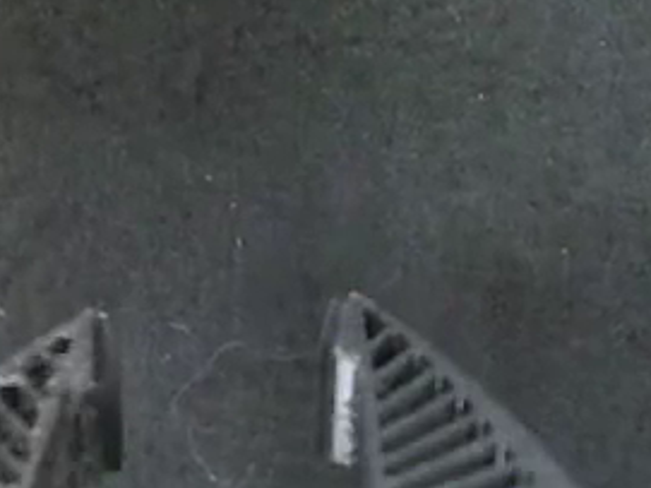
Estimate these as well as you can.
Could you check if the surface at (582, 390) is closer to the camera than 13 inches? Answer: yes
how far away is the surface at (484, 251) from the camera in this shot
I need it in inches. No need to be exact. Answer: 8 inches
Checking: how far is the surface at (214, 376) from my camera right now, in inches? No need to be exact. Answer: 7 inches
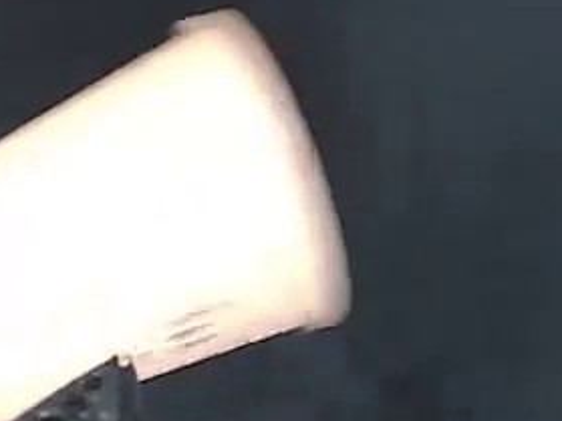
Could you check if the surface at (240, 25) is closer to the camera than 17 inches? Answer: yes
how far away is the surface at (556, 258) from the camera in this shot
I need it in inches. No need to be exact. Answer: 11 inches
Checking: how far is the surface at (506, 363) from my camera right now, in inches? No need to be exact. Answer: 11 inches
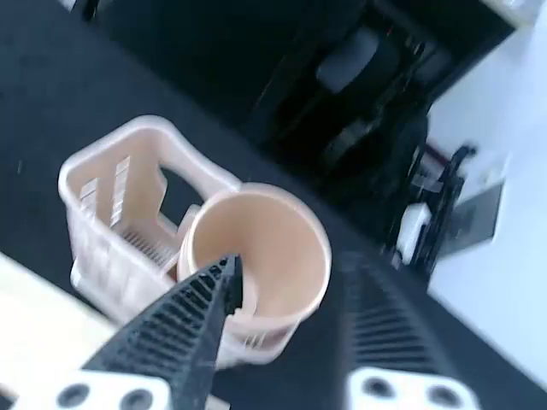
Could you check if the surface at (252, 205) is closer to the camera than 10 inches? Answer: yes
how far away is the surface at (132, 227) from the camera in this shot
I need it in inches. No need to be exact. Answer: 12 inches
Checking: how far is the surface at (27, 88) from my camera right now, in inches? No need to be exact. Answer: 14 inches
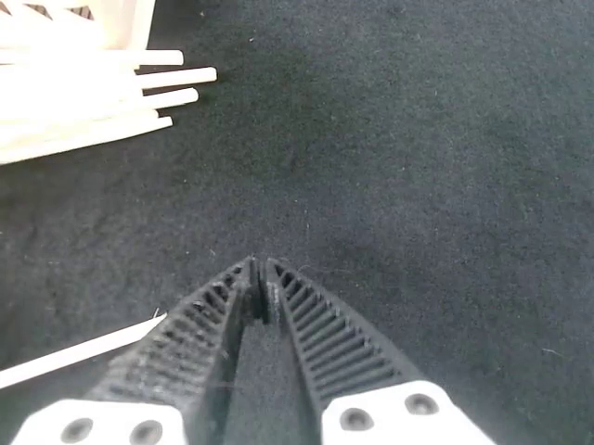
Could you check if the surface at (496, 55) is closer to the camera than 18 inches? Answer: yes
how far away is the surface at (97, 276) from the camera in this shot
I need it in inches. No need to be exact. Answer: 7 inches
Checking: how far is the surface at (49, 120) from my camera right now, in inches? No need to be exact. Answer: 7 inches
